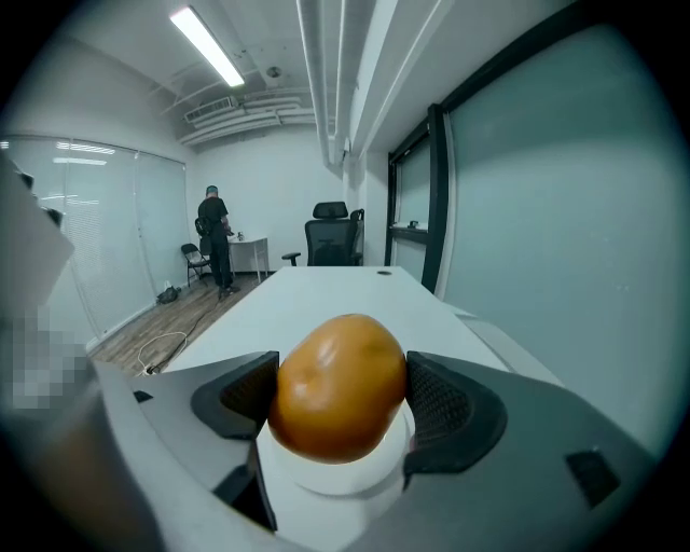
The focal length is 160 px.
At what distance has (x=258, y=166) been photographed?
2448 mm

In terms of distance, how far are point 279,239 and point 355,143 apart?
80.75 inches

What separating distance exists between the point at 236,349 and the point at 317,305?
0.231 meters

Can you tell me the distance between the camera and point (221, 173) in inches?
93.21

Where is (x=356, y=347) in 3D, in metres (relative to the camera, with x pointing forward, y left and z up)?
(0.071, -0.005, -0.034)

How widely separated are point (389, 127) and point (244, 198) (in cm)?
270.7

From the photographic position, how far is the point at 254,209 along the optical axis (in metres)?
2.676

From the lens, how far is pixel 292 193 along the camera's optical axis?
8.767 ft

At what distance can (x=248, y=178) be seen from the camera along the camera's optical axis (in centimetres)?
248.8

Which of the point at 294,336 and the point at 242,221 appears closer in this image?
the point at 294,336

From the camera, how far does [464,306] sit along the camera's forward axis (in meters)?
0.819

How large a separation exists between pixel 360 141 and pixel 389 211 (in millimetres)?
993

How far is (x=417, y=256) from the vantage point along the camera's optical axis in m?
1.359

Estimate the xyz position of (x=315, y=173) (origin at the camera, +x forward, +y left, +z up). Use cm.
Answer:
(259.9, 52.1, 176.5)

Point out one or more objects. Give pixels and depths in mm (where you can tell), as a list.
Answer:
- small white plate (336, 474)
- person (215, 237): 1903 mm
- food (339, 397): 60 mm

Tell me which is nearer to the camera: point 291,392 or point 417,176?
point 291,392

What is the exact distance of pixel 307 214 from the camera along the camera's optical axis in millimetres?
2809

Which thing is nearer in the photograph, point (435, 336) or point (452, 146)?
point (435, 336)
